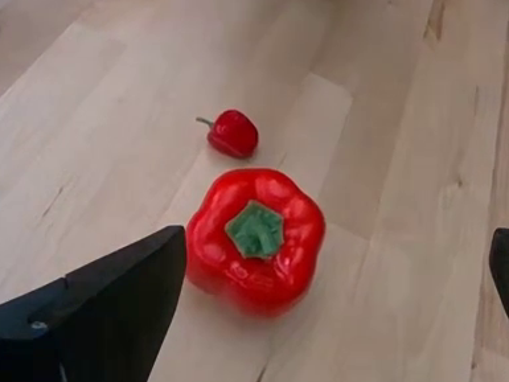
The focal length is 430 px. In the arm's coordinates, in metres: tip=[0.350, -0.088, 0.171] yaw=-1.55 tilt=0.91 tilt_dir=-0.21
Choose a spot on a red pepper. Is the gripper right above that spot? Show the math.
Red pepper: at (255, 228)
Where the gripper would land: (226, 355)
Gap right in the image ≈ -0.001 m
Gap up in the image ≈ 0.049 m
Image right, in the arm's axes = (cos(yaw), sin(yaw)) = (cos(-1.55), sin(-1.55)) = (0.021, -1.000)
Image up, in the arm's axes = (-sin(yaw), cos(yaw)) = (1.000, 0.021)
Move = gap right × image right + gap up × image up = -0.001 × (0.021, -1.000) + 0.049 × (1.000, 0.021) = (0.049, 0.002) m
New position = tip + move = (0.350, -0.088) + (0.049, 0.002) = (0.399, -0.086) m
Length of the move = √(0.049² + 0.002²) = 0.049 m
Lined up (within 0.02 m)? 0.049 ≥ 0.02, so no
